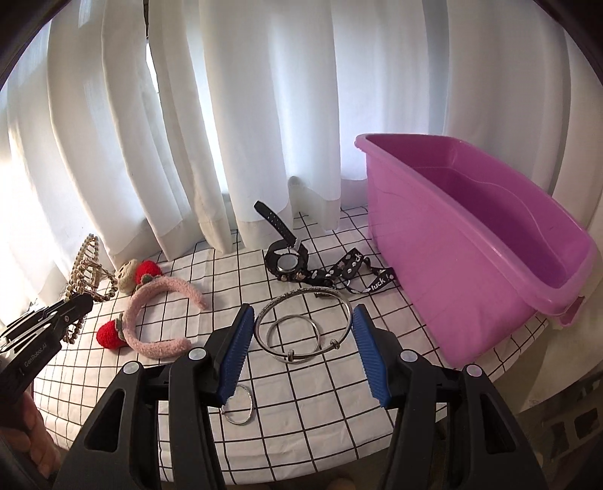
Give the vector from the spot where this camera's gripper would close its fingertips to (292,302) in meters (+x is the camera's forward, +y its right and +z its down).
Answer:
(0.207, -0.017, 0.030)

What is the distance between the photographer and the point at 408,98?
1.039ft

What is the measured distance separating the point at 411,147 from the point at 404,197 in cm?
18.3

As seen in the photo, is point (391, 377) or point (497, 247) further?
point (497, 247)

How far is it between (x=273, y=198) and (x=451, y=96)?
1.337 ft

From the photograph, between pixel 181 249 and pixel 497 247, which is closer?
pixel 497 247

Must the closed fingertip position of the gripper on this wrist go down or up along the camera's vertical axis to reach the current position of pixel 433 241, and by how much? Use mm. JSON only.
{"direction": "up", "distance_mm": 53}

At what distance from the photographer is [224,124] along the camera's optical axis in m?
0.27

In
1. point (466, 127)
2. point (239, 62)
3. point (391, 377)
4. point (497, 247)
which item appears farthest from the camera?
point (466, 127)

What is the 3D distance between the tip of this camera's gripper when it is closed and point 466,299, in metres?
0.16

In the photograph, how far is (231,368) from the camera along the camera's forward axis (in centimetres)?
7.6

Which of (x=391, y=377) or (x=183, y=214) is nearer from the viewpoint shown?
(x=391, y=377)

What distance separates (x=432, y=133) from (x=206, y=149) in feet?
1.43

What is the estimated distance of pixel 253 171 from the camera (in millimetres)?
324

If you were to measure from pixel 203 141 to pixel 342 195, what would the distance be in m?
0.30

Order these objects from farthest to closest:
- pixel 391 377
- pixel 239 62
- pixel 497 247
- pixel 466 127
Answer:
pixel 466 127 > pixel 239 62 > pixel 497 247 > pixel 391 377

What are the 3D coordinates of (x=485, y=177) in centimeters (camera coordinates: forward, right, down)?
(30.4, 33.2, -14.4)

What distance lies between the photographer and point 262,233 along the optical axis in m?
0.40

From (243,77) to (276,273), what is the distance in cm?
29.9

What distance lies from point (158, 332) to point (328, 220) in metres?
0.36

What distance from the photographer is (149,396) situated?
0.06 metres

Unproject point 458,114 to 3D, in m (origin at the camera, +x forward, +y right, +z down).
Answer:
(0.310, 0.304, -0.278)

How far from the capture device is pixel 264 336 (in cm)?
29.8

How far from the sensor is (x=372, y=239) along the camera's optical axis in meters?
0.41

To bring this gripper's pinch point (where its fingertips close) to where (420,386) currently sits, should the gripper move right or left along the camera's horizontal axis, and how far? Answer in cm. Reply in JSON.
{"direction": "right", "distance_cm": 3.6}

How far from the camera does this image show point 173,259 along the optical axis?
1.405 ft

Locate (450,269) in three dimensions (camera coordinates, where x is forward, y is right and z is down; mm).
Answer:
(197, 147, 12)
